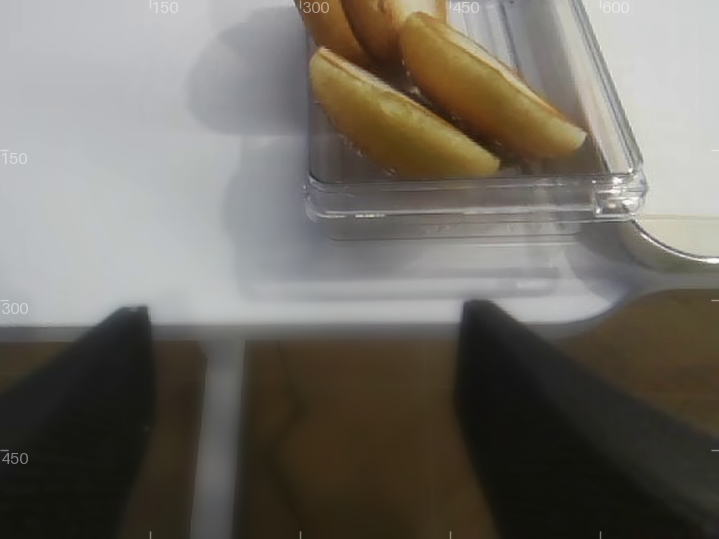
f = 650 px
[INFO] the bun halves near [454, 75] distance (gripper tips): 7.2 inches
